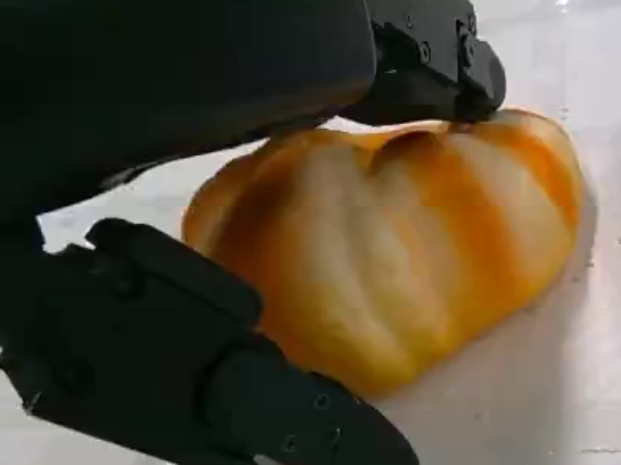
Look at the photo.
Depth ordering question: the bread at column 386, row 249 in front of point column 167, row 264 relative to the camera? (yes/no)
no
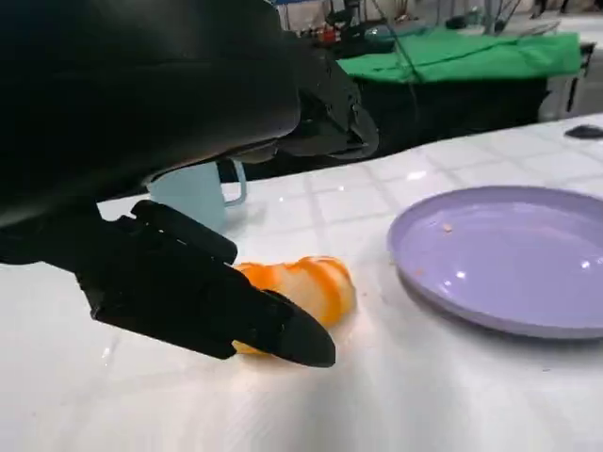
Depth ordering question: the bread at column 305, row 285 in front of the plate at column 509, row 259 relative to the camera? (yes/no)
yes
